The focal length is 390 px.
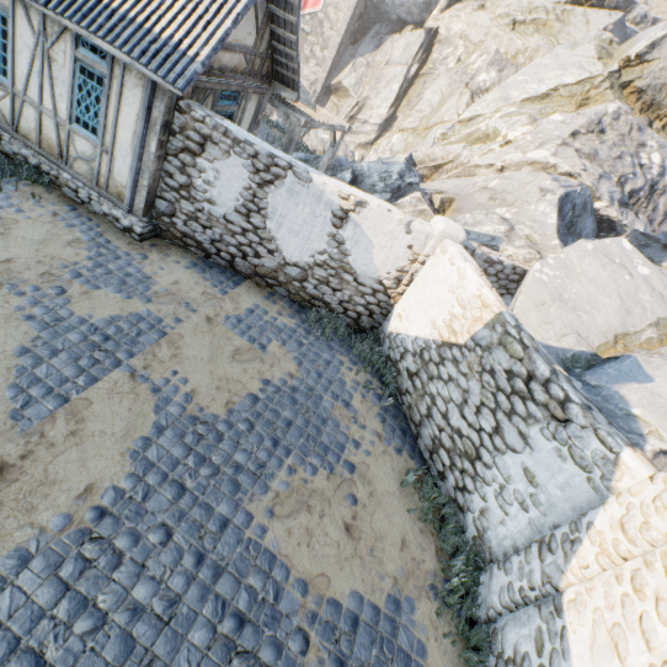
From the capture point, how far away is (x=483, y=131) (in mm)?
17773

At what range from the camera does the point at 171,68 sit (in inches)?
246

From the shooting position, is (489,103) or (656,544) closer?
(656,544)

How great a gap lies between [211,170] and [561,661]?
9060 millimetres

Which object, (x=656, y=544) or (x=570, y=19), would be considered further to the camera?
(x=570, y=19)

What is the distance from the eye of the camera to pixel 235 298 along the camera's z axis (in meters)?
8.57

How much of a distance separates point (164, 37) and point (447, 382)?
26.0 feet

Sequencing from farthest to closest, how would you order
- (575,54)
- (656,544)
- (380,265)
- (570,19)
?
1. (570,19)
2. (575,54)
3. (380,265)
4. (656,544)

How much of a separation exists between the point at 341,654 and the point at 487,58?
33.1m

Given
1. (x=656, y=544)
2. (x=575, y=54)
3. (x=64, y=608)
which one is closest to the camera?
(x=64, y=608)

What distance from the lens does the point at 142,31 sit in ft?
20.8

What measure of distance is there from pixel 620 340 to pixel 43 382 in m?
10.0

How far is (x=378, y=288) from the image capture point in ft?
29.9

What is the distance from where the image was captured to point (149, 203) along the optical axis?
8323 millimetres

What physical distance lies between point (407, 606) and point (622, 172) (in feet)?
57.3

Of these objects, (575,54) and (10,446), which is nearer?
(10,446)

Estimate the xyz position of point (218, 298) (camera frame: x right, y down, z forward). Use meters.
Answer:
(-2.49, -0.78, 8.29)

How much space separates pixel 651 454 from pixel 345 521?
410cm

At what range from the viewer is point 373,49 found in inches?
1354

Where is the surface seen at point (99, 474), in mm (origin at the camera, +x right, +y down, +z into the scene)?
(-2933, 1740, 4847)

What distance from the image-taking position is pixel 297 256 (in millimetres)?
8878

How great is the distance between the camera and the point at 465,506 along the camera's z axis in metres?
6.85

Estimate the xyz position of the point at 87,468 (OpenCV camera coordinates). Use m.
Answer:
(-3.07, 1.66, 4.83)
